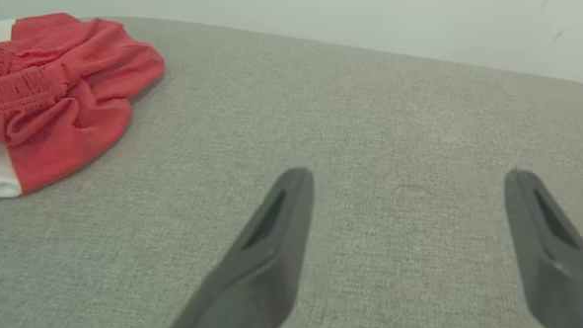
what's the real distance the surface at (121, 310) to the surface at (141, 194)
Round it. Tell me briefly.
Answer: 7 centimeters or so.
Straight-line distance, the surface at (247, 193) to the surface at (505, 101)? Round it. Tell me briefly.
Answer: About 23 centimeters.
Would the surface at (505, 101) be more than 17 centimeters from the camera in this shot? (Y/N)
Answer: Y
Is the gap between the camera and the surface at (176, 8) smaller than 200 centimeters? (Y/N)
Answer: Y
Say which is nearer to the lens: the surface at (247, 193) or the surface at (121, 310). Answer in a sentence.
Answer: The surface at (121, 310) is the nearer one.
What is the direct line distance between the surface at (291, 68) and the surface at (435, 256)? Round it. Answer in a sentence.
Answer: The distance is about 23 centimeters.
